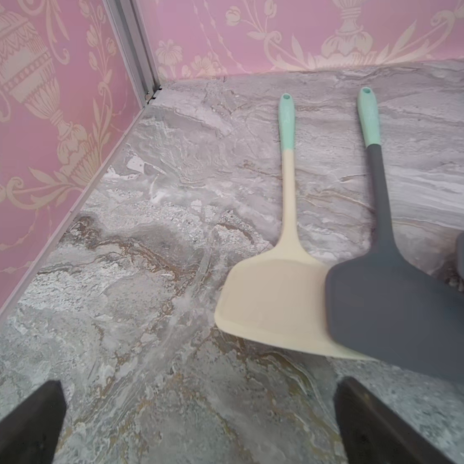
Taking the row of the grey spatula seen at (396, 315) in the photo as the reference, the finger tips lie below it.
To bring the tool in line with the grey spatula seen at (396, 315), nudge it right.
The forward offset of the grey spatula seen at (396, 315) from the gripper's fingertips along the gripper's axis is 52 millimeters.
